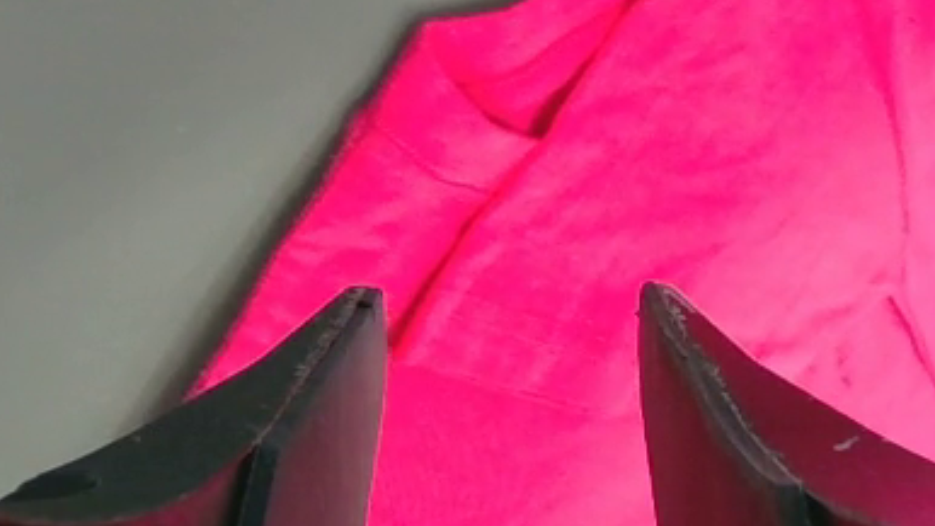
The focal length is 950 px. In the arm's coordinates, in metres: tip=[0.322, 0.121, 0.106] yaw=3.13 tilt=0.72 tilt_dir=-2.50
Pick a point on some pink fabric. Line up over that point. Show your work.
Pink fabric: pixel (766, 107)
Where the gripper would land: (282, 124)
Error right in the picture ~ 0.152 m
Error up in the picture ~ -0.028 m
Picture right, in the arm's axes = (cos(yaw), sin(yaw)) = (cos(3.13), sin(3.13)) = (-1.000, 0.012)
Picture up, in the arm's axes = (-sin(yaw), cos(yaw)) = (-0.012, -1.000)
Move = error right * picture right + error up * picture up = 0.152 * (-1.000, 0.012) + (-0.028) * (-0.012, -1.000) = (-0.152, 0.030) m
New position = tip + move = (0.322, 0.121) + (-0.152, 0.030) = (0.170, 0.151) m
Distance to move = sqrt((-0.152)**2 + 0.030**2) = 0.155 m
Lined up to begin with (within 0.02 m)? 0.155 >= 0.02, so no
